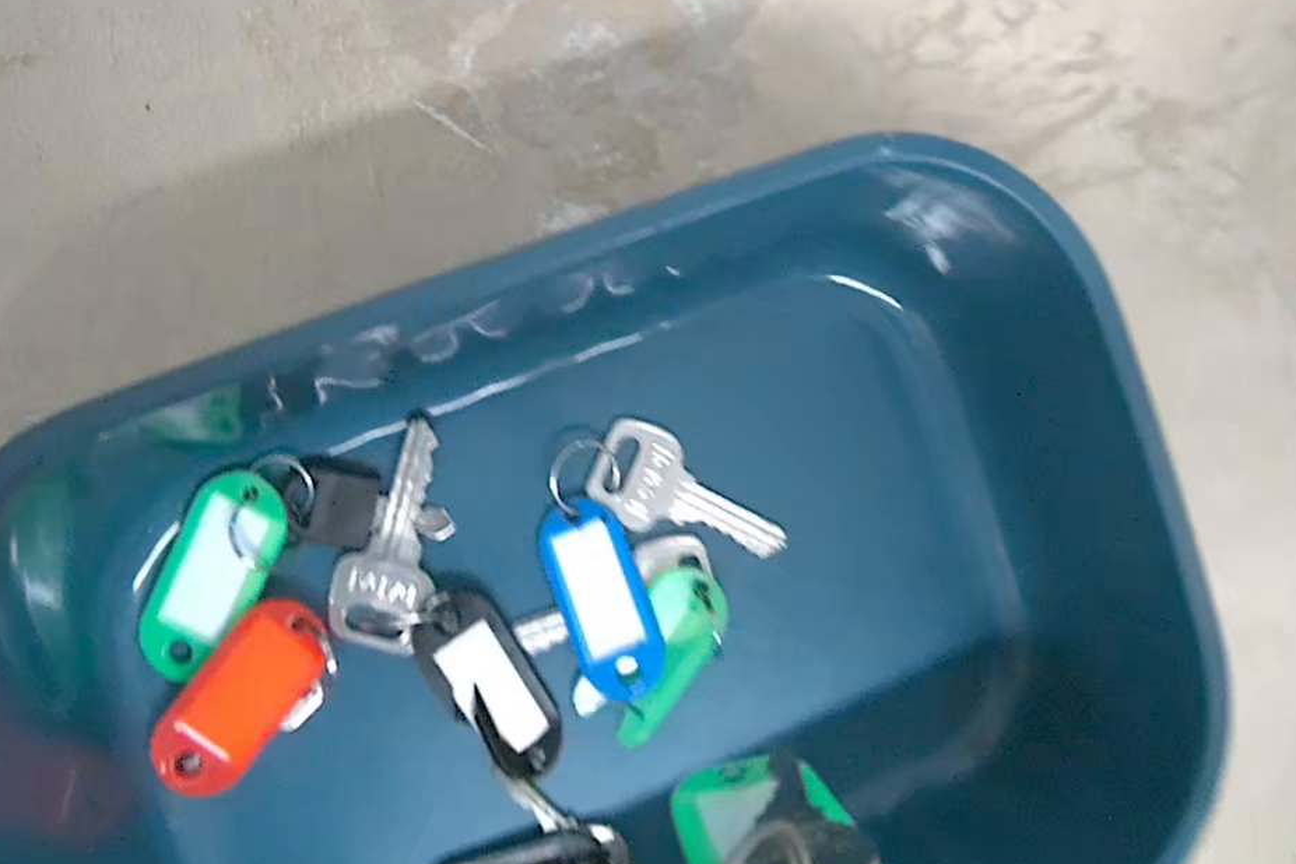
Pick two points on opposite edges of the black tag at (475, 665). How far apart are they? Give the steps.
True size ~ 4.8 cm
Edges: (433, 597), (543, 773)
Size in pixels = sqrt((543 - 433)**2 + (773 - 597)**2) = 208 px
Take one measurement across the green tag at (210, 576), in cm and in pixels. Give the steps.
True size ~ 4.8 cm
Edges: (162, 674), (260, 477)
Size in pixels = sqrt((260 - 162)**2 + (674 - 477)**2) = 220 px
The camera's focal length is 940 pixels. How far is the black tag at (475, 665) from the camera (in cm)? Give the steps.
Depth = focal length * true size / size in pixels = 940 * 4.8 / 208 = 21.7 cm
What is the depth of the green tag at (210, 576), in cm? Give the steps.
Depth = focal length * true size / size in pixels = 940 * 4.8 / 220 = 20.5 cm
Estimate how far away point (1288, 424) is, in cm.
27.1
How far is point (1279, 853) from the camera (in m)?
0.270
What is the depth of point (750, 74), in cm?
24.5
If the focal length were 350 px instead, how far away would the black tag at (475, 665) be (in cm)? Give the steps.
Depth = focal length * true size / size in pixels = 350 * 4.8 / 208 = 8.1 cm
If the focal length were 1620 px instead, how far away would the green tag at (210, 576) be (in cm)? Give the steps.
Depth = focal length * true size / size in pixels = 1620 * 4.8 / 220 = 35.3 cm
